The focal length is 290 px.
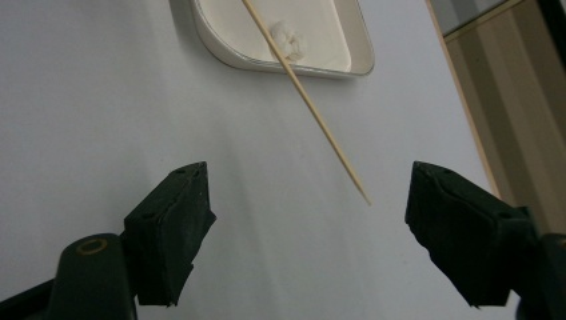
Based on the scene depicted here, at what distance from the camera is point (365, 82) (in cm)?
25.0

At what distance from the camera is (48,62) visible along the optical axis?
111 mm

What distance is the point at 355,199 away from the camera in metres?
0.201

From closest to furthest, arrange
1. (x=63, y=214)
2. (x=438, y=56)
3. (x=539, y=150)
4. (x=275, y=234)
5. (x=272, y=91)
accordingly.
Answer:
(x=63, y=214) → (x=275, y=234) → (x=272, y=91) → (x=438, y=56) → (x=539, y=150)

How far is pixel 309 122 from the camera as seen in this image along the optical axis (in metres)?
0.192

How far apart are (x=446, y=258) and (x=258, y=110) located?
12.1cm

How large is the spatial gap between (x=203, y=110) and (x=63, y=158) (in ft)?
0.206

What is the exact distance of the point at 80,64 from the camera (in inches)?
4.63

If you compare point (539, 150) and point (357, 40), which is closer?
point (357, 40)

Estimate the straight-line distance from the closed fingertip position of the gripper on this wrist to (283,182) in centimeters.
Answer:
5.4

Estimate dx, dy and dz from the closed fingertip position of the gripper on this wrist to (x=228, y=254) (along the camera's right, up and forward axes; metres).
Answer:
(-0.034, -0.035, 0.022)

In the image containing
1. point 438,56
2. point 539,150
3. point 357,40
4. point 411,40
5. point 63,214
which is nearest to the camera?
point 63,214

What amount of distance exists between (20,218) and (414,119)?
0.977 feet

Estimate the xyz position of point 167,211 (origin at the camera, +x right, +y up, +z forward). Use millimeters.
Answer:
(-25, -11, 64)

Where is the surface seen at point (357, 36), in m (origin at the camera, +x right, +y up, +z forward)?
(0.062, 0.102, 0.237)

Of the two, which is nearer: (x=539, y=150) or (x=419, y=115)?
(x=419, y=115)

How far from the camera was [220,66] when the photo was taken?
161 millimetres

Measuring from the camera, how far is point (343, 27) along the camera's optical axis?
242mm

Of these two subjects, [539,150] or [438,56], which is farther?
[539,150]

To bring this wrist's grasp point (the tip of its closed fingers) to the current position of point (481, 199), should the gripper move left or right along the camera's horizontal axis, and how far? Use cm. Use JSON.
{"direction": "right", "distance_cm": 4.0}

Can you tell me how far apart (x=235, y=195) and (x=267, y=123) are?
0.161 feet

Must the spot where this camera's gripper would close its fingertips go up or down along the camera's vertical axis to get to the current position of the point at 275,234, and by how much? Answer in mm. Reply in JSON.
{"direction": "down", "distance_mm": 31}

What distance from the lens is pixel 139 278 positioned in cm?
6.2

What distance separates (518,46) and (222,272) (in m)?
1.343

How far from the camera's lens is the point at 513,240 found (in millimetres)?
62

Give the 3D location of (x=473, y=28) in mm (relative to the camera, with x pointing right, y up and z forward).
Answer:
(757, 523, 1135)

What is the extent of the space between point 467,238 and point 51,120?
5.50 inches
